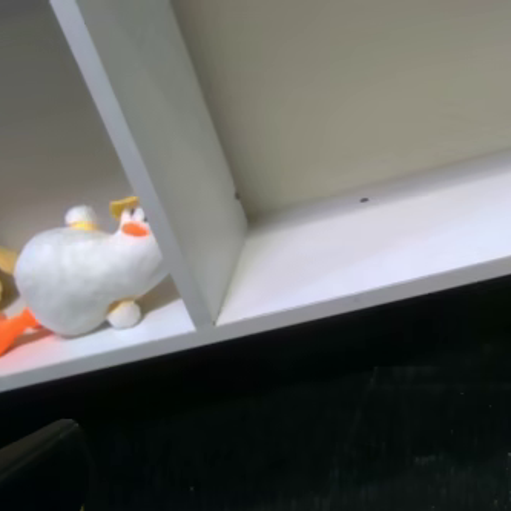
(1) If the white divider at [123, 32] gets towed away from the middle of the image, which side goes first, left or right?
Solution: left
(2) If you cut the picture in two and binned the half with the white divider at [123, 32], which half, right or left, did you bin?
Solution: left
